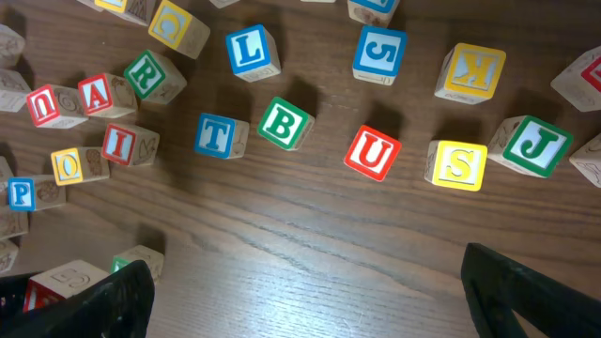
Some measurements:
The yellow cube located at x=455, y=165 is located 5.9 in from the end effector's fingertips.
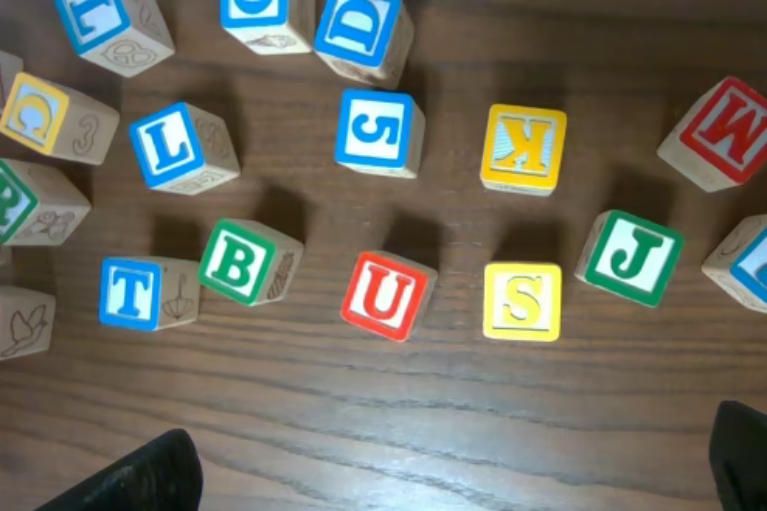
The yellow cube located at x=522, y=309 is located 4.4 in from the end effector's fingertips.
